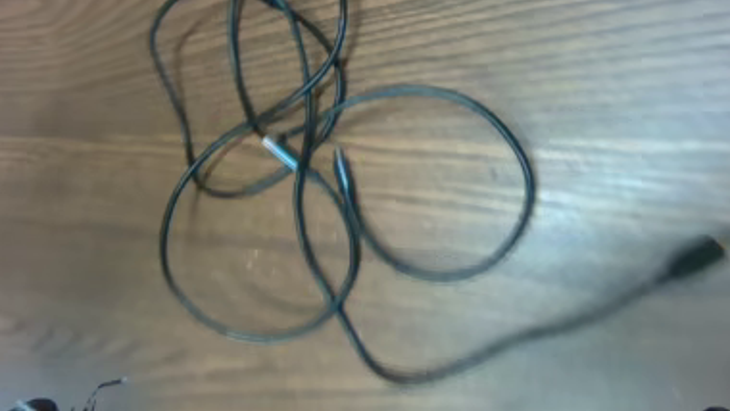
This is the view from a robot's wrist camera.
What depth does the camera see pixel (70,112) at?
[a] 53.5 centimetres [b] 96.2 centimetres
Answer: a
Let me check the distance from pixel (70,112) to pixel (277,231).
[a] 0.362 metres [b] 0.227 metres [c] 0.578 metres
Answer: b
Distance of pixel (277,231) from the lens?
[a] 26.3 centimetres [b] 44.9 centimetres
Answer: b
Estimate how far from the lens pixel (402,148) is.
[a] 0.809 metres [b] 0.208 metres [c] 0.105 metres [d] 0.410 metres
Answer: d
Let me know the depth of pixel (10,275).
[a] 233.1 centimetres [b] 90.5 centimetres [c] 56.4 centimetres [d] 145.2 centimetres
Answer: c
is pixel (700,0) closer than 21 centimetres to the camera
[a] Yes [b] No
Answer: b
